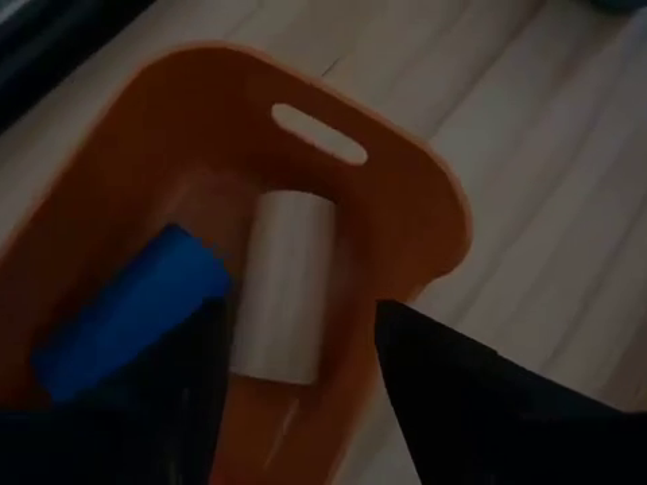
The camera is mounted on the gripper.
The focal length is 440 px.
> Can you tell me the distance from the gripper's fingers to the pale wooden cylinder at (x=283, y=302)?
Estimated at 0.021 metres.
